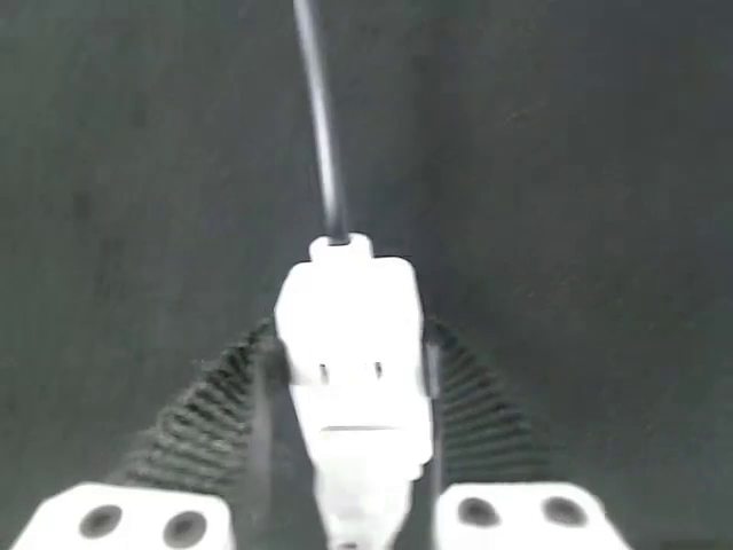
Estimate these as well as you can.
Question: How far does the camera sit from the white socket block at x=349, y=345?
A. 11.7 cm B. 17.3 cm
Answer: A. 11.7 cm

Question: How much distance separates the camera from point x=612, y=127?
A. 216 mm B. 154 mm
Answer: B. 154 mm

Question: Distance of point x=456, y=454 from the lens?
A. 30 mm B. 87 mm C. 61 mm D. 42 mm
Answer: B. 87 mm

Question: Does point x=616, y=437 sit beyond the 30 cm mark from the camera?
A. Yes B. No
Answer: B. No

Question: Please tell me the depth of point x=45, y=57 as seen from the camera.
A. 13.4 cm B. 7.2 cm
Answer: A. 13.4 cm

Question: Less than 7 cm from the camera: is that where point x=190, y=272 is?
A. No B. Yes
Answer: A. No

